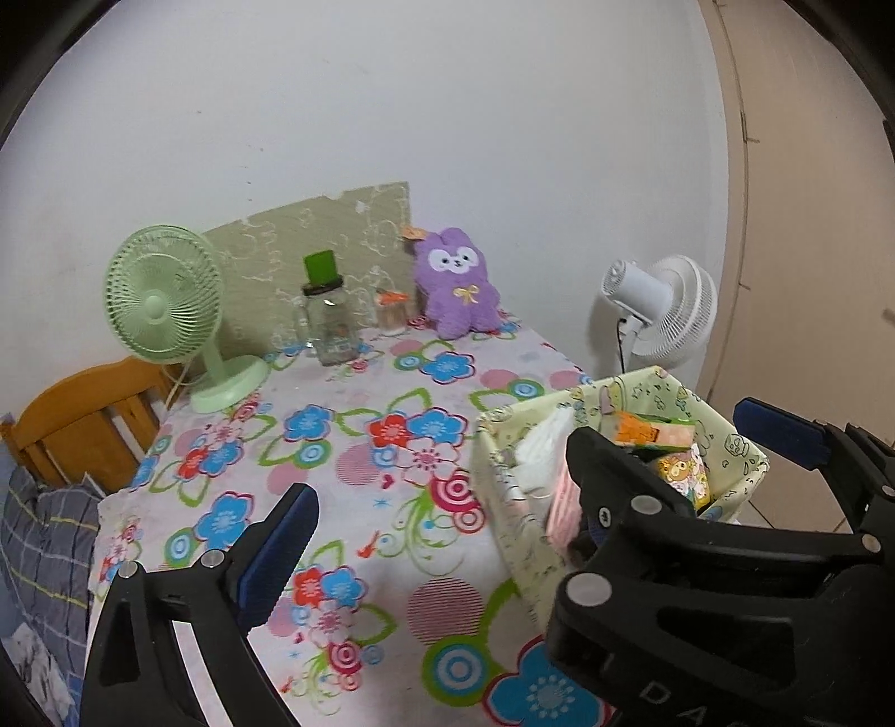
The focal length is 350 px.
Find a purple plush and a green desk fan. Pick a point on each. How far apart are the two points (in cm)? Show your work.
Purple plush: at (452, 273), depth ≈ 57.7 cm
Green desk fan: at (163, 293), depth ≈ 32.8 cm
Offset in the image plane ≈ 39.6 cm
Depth offset = 57.7 - 32.8 = 24.9 cm
Total distance = √(offset in the image plane² + depth offset²) = √(39.6² + 24.9²) = 46.8 cm
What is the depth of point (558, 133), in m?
0.579
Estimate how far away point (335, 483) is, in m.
0.342
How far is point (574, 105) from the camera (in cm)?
54.5
